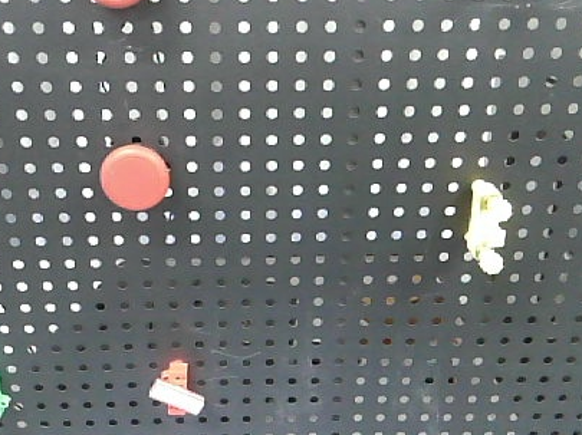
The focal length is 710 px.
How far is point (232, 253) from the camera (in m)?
0.45
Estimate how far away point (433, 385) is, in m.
0.49
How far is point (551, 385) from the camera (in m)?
0.49
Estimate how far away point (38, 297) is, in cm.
45.4
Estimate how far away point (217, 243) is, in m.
0.44
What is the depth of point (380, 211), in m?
0.43
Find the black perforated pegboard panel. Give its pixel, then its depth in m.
(109, 244), 0.439 m
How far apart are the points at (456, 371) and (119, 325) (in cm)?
23.1
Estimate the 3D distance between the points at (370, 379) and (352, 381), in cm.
1.2
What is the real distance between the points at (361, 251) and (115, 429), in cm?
21.6
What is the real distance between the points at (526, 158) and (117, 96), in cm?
24.5
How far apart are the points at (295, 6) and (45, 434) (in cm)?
33.3
